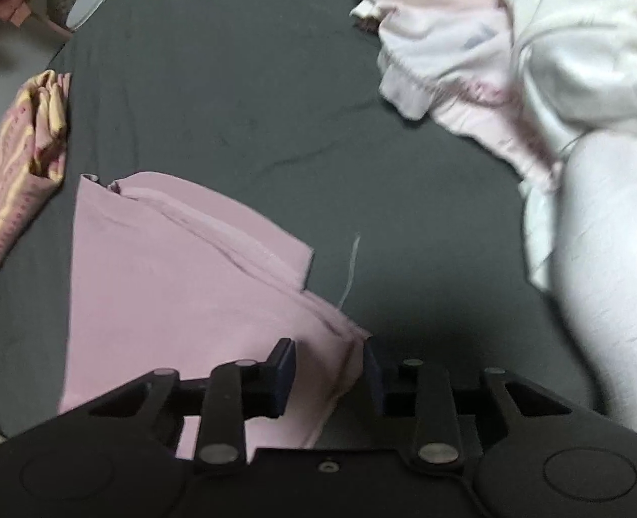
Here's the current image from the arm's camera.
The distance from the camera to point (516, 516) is 3.9 centimeters.
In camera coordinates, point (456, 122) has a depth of 17.6 centimeters.
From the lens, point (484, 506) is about 4.3 centimeters away.
